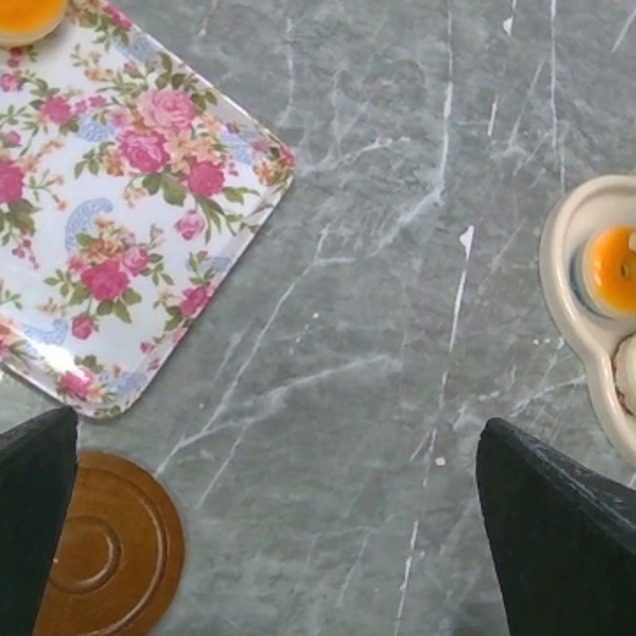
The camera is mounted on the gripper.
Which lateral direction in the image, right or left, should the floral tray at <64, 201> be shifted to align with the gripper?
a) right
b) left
a)
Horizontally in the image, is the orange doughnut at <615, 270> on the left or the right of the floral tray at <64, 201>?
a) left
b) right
b)
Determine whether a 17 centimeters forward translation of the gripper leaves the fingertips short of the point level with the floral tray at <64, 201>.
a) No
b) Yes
b)
